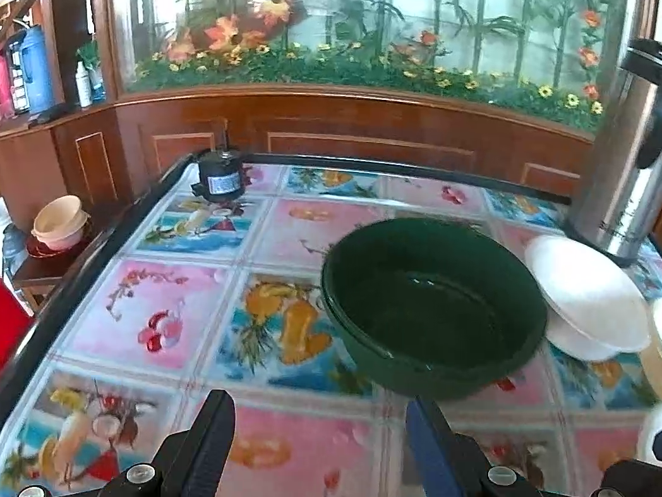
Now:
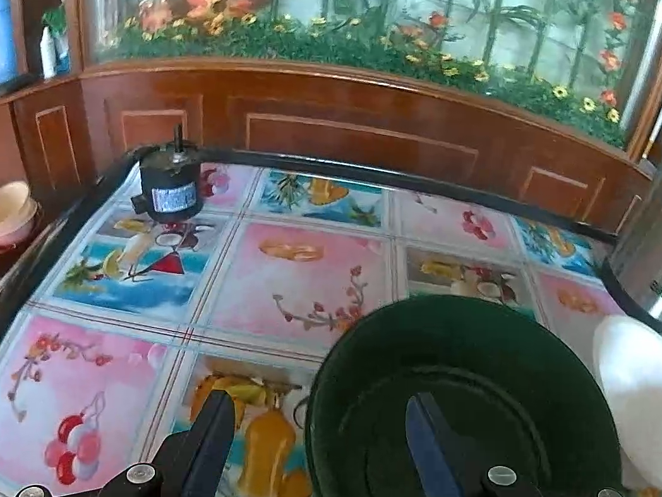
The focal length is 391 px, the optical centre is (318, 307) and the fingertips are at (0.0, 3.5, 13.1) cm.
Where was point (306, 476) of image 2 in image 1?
[326, 334]
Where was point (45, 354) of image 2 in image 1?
[135, 281]
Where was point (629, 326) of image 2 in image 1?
[565, 243]
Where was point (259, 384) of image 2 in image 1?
[292, 286]
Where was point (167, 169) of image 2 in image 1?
[220, 162]
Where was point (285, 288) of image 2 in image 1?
[308, 235]
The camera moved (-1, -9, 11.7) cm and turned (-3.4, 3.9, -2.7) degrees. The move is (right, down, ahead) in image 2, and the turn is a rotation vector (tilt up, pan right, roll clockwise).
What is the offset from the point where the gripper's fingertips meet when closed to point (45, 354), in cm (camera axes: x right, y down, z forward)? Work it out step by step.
In image 1: (135, 281)
Lens distortion: too large to triangulate
Estimated depth ≈ 22.8 cm
Right of the camera ≈ -19.5 cm
Down from the camera ≈ 3.3 cm
From the fingertips = (right, down, depth) - fingertips = (-19.5, 3.3, 22.8) - (0.0, 3.5, 13.1) = (-19.5, -0.2, 9.7) cm
Would the fingertips close on that exact spot? no
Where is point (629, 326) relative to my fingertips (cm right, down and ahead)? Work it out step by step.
In image 1: (565, 243)
Lens distortion: too large to triangulate
Estimated depth ≈ 23.5 cm
Right of the camera ≈ 24.5 cm
Down from the camera ≈ 1.5 cm
From the fingertips = (right, down, depth) - fingertips = (24.5, 1.5, 23.5) - (0.0, 3.5, 13.1) = (24.5, -2.0, 10.4) cm
Would the fingertips close on that exact spot? no
